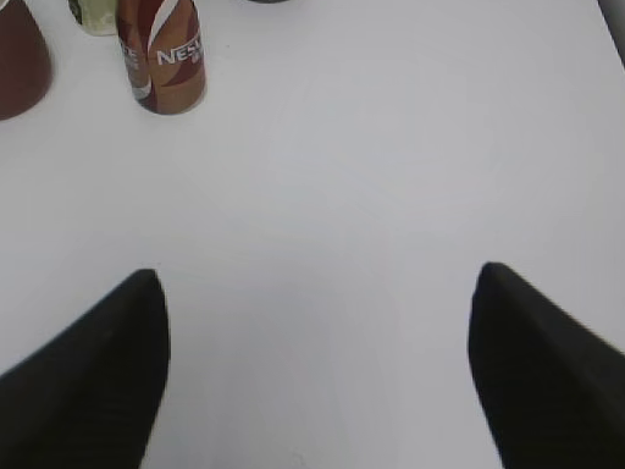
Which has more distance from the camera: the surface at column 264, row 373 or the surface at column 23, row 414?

surface at column 264, row 373

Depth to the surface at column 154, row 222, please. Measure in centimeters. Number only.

40

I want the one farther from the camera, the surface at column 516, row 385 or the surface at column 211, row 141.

surface at column 211, row 141

